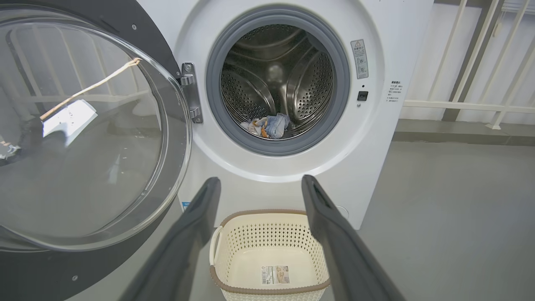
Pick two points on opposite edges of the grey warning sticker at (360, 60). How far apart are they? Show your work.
Real span ≈ 7.9 cm
Endpoints: (357, 40), (364, 77)
Apparent span = √((364 - 357)² + (77 - 40)²) = 38 px
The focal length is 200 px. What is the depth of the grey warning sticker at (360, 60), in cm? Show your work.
Distance from the camera = focal length · real span / apparent span = 200 · 7.9 / 38 = 41.6 cm
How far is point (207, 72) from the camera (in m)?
0.45
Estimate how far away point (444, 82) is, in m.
1.27
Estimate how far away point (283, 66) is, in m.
0.75
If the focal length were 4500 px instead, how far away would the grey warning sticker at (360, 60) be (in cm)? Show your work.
Distance from the camera = focal length · real span / apparent span = 4500 · 7.9 / 38 = 935.5 cm
